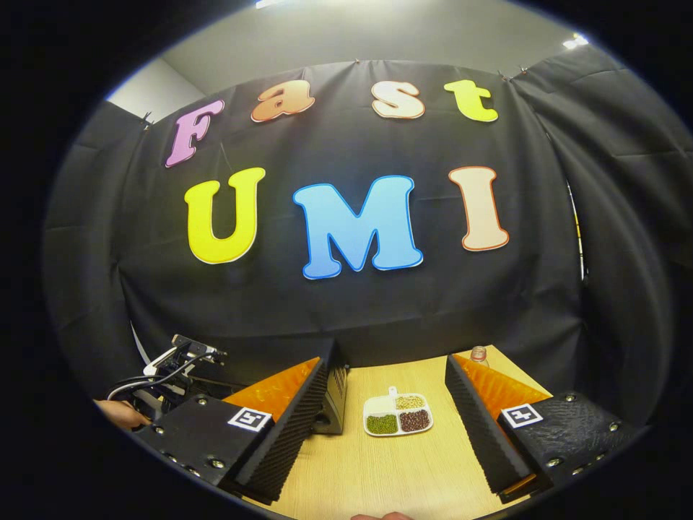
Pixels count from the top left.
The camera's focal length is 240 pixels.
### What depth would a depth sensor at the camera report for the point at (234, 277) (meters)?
approx. 0.625 m

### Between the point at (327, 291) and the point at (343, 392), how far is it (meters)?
approx. 0.310 m

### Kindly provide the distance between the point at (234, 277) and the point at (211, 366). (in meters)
approx. 0.296 m

